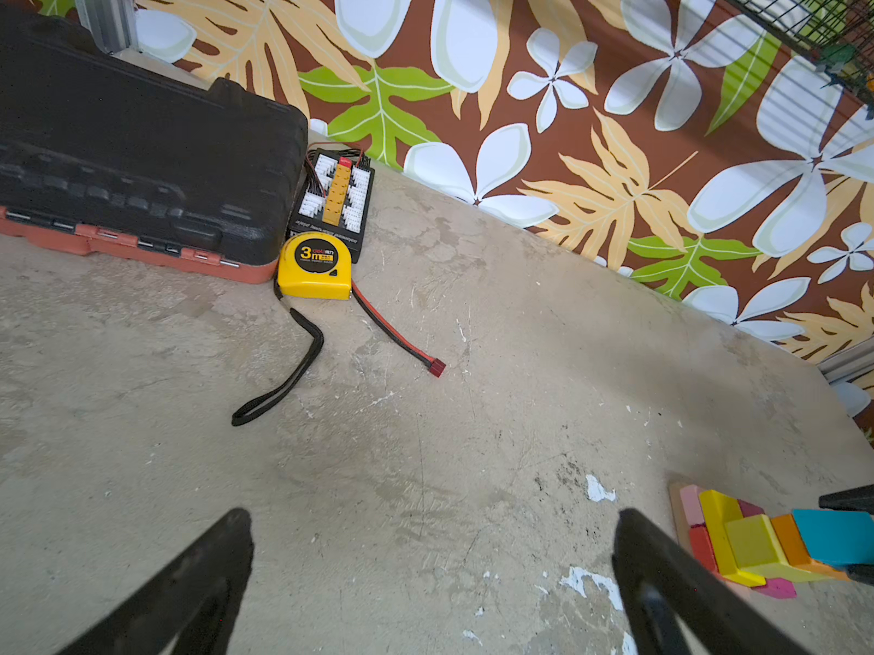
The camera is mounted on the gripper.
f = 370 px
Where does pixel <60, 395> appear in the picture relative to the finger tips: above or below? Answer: Pixel <60, 395> appears above the finger tips in the picture.
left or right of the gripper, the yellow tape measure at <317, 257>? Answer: Left, no doubt.
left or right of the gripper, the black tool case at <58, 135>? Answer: Left, no doubt.
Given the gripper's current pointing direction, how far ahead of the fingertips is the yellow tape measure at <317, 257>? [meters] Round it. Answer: About 0.24 meters along the axis.
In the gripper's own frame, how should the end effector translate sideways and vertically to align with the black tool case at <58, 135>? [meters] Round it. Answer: Move 0.24 meters left and 0.08 meters up.
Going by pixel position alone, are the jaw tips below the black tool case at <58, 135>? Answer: Yes.
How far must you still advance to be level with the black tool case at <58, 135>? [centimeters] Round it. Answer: 20 centimeters forward.
